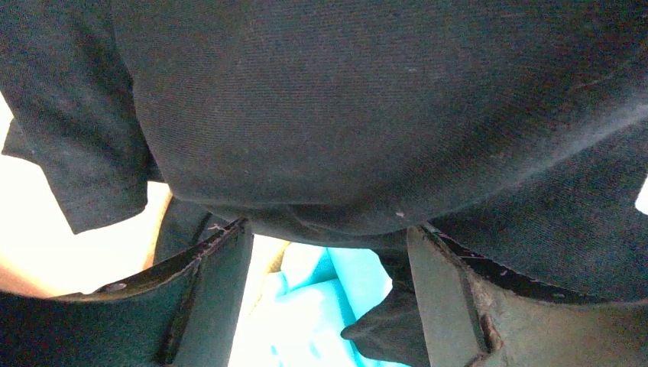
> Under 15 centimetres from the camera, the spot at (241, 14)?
Yes
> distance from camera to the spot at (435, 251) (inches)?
I'd say 4.4 inches.
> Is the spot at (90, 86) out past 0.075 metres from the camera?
Yes
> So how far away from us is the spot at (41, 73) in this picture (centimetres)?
16.5 centimetres, roughly.
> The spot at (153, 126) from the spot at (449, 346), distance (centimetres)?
Close to 13.6 centimetres.
